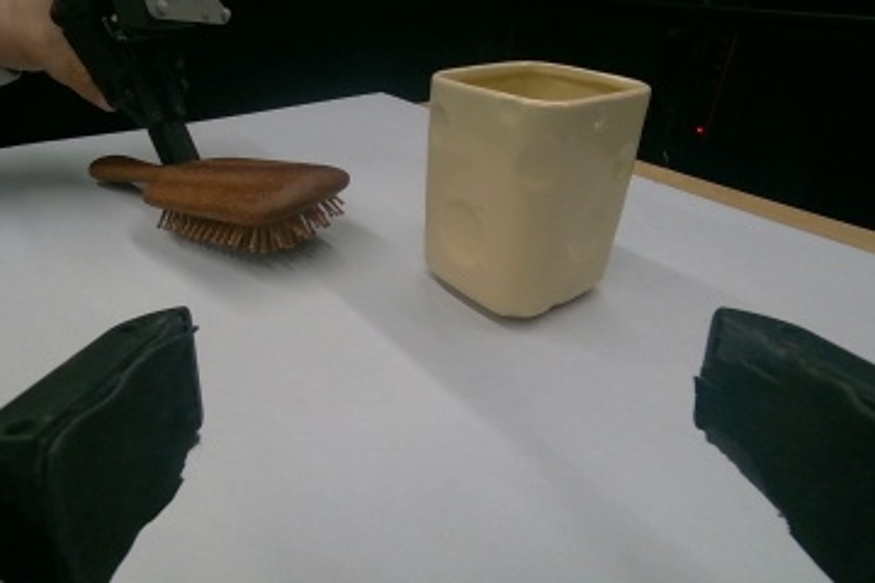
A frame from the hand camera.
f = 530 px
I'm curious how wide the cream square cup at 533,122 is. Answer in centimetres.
It's about 9.4 cm across.
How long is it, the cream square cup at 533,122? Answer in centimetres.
It's about 13.7 cm long.
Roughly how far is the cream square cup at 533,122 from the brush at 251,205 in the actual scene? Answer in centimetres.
They're about 15.6 cm apart.
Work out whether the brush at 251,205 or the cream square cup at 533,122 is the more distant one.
The brush is further.
